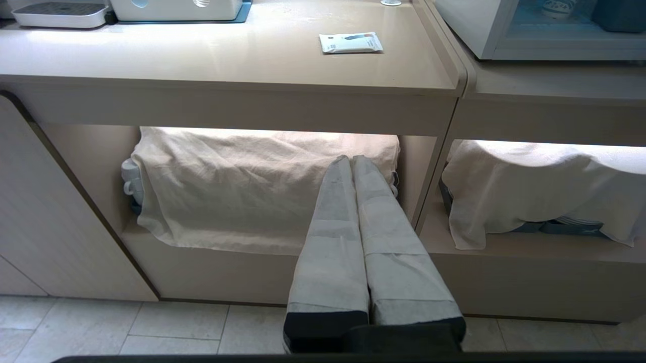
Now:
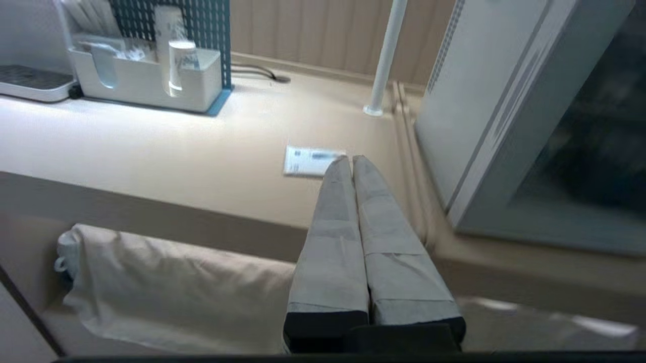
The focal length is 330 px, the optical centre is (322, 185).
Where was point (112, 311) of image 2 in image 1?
[180, 226]
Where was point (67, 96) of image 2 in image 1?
[104, 21]
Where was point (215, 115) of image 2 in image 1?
[243, 21]
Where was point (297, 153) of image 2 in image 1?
[330, 38]
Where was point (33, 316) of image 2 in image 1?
[115, 237]
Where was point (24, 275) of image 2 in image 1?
[102, 198]
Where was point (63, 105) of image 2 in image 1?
[103, 30]
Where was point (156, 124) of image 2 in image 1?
[193, 33]
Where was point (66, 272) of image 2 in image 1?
[134, 196]
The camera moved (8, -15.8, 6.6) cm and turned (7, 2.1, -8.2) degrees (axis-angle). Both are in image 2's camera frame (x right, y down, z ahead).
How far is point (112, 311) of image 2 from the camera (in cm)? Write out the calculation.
Match in image 1: (180, 226)
Lens distortion: small
Corrected for the turn = (180, 226) rotated by (-7, -2.1, 8.2) degrees = (155, 246)
Disparity in y = 246 - 311 = -65 px
Pixels from centre = 246 - 185 = 61 px
Depth = (focal length * move down - pixels from centre * move ahead) / disparity = (330 * (-15.8) - 61 * 6.6) / (-65) = (-5214 - 402.6) / (-65) = -5616.6 / (-65) = 86.4 cm
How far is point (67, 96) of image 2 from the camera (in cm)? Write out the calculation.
Match in image 1: (104, 21)
Lens distortion: small
Corrected for the turn = (104, 21) rotated by (-7, -2.1, 8.2) degrees = (121, 37)
Disparity in y = 37 - 96 = -59 px
Pixels from centre = 37 - 185 = -148 px
Depth = (focal length * move down - pixels from centre * move ahead) / disparity = (330 * (-15.8) - (-148) * 6.6) / (-59) = (-5214 - (-976.8)) / (-59) = -4237.2 / (-59) = 71.8 cm
